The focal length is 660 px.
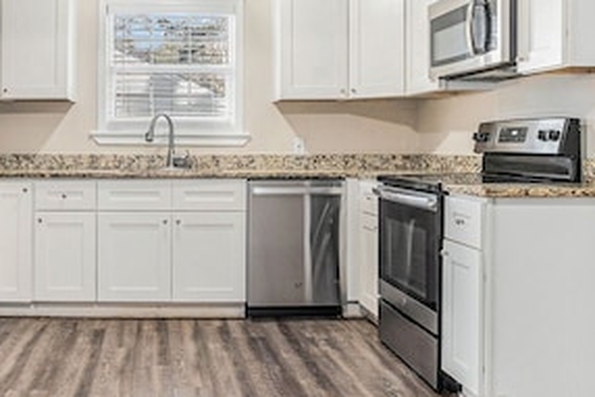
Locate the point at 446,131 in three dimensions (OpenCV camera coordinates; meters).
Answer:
(0.96, -0.46, 4.63)

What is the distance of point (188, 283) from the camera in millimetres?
4248

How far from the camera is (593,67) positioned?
2.95m

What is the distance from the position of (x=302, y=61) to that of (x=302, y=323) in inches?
68.8

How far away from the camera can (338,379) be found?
10.9 ft

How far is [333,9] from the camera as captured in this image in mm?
4568

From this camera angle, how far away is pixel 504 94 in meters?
3.89

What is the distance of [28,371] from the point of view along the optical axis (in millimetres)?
3157

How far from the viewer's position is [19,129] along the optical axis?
4.54 m

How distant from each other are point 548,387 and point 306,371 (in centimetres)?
106

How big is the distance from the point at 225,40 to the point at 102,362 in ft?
8.27

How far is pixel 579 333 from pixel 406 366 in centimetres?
90

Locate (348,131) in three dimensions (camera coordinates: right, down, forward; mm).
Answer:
(348, -498, 4981)

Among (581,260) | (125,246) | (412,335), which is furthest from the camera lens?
(125,246)

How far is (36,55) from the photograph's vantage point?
13.9ft

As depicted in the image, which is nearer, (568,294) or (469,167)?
(568,294)

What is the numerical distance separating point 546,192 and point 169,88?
2.80 meters

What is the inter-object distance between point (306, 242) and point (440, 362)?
54.5 inches

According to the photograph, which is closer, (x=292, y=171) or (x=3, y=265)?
(x=3, y=265)

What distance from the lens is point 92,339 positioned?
374 cm

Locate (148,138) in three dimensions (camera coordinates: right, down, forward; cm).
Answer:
(-107, -43, 463)

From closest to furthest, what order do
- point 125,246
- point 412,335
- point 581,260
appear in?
point 581,260 < point 412,335 < point 125,246

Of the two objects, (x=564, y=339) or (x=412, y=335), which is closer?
(x=564, y=339)
